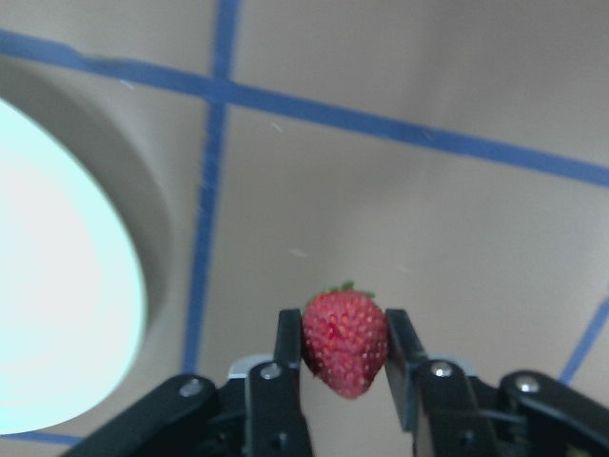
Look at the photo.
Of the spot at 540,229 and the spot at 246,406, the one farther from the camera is the spot at 540,229.
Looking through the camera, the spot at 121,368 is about 0.239 m away.
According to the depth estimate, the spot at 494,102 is 0.204 m from the camera.
